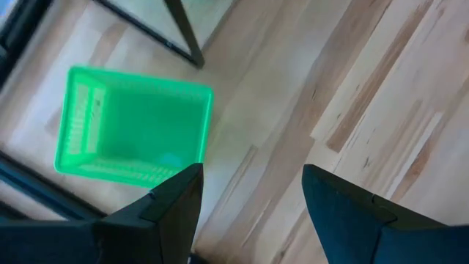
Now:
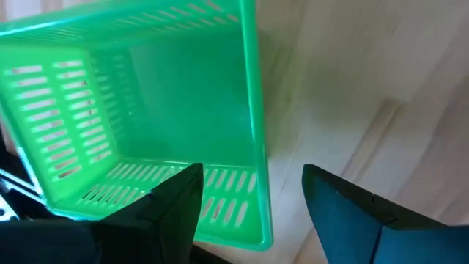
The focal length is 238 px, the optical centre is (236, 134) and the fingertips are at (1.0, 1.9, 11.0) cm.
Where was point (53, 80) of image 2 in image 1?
[90, 97]
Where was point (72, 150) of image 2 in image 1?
[80, 140]
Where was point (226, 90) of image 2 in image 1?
[185, 130]
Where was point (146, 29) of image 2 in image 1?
[150, 89]
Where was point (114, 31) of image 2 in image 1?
[133, 84]
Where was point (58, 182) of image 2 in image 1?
[68, 154]
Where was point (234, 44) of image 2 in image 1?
[197, 111]
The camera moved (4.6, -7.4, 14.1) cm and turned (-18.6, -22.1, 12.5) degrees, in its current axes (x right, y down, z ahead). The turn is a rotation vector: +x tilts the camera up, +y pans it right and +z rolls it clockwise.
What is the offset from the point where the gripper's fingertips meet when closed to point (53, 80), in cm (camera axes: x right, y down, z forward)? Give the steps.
In image 1: (90, 97)
Lens distortion: small
Without the rotation = (90, 97) rotated by (18.6, 22.1, -12.5) degrees = (178, 45)
Disparity in x = 178 - 53 = 125 px
Pixels from centre = 178 - 236 = -58 px
Depth = (focal length · move right - pixels from centre · move ahead) / disparity = (238 · 4.6 - (-58) · 14.1) / 125 = (1094.8 - (-817.8)) / 125 = 1912.6 / 125 = 15.3 cm
Right of the camera = (x - centre x) · depth / focal length = (53 - 236) · 15.3 / 238 = -11.8 cm
Down from the camera = (y - centre y) · depth / focal length = (80 - 134) · 15.3 / 238 = -3.5 cm
From the fingertips = (right, down, depth) - fingertips = (-11.8, -3.5, 15.3) - (1.0, 1.9, 11.0) = (-12.8, -5.4, 4.3) cm
Is that point where the fingertips would close? no
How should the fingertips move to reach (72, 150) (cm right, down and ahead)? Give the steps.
In image 1: (80, 140)
Lens distortion: small
Without the rotation = (80, 140) rotated by (18.6, 22.1, -12.5) degrees = (183, 86)
Disparity in x = 183 - 72 = 111 px
Pixels from centre = 183 - 236 = -53 px
Depth = (focal length · move right - pixels from centre · move ahead) / disparity = (238 · 4.6 - (-53) · 14.1) / 111 = (1094.8 - (-747.3)) / 111 = 1842.1 / 111 = 16.6 cm
Right of the camera ≈ -11.6 cm
Down from the camera ≈ 1.2 cm
From the fingertips = (right, down, depth) - fingertips = (-11.6, 1.2, 16.6) - (1.0, 1.9, 11.0) = (-12.6, -0.7, 5.6) cm
Is that point where the fingertips would close? no
